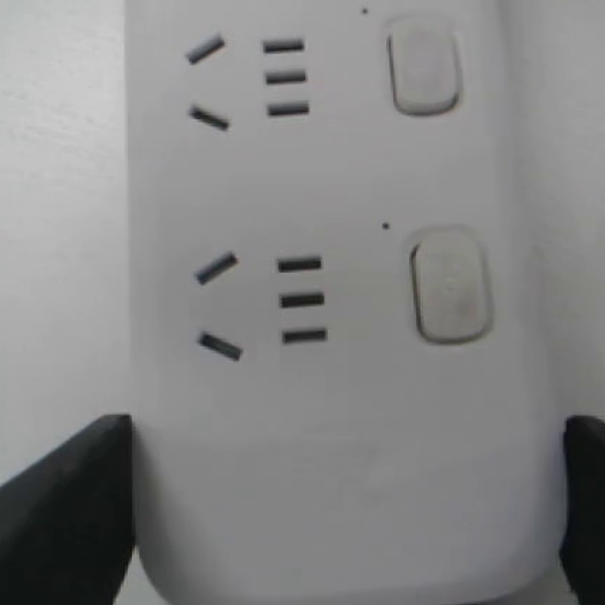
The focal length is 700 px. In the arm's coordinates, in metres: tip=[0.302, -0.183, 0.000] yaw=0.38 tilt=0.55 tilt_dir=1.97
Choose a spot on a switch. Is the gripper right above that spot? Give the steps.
Switch: pixel (448, 262)
Going straight down, the gripper lands at: (355, 495)
Error right in the picture ≈ 0.015 m
Error up in the picture ≈ 0.037 m
Picture right, in the arm's axes = (cos(yaw), sin(yaw)) = (cos(0.38), sin(0.38)) = (0.929, 0.371)
Picture up, in the arm's axes = (-sin(yaw), cos(yaw)) = (-0.371, 0.929)
Move = error right × picture right + error up × picture up = 0.015 × (0.929, 0.371) + 0.037 × (-0.371, 0.929) = (0.000, 0.040) m
Goal = tip + move = (0.302, -0.183) + (0.000, 0.040) = (0.302, -0.143) m
Length of the move = √(0.000² + 0.040²) = 0.040 m
Lined up (within 0.02 m)? 0.040 ≥ 0.02, so no
